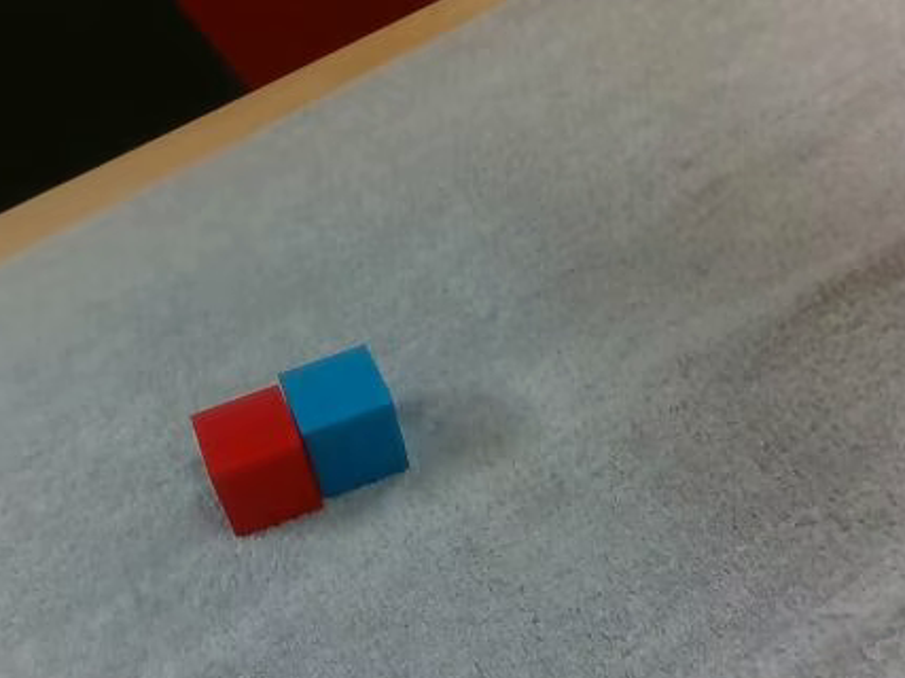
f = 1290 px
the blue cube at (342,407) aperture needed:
3.8 cm
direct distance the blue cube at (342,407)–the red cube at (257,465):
4.1 cm
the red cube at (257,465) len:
5.4 cm
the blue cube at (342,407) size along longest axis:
5.4 cm
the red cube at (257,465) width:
3.8 cm
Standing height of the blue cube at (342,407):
4.2 cm
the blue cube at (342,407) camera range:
51.7 cm
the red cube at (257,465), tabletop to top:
4.1 cm
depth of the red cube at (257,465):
50.9 cm
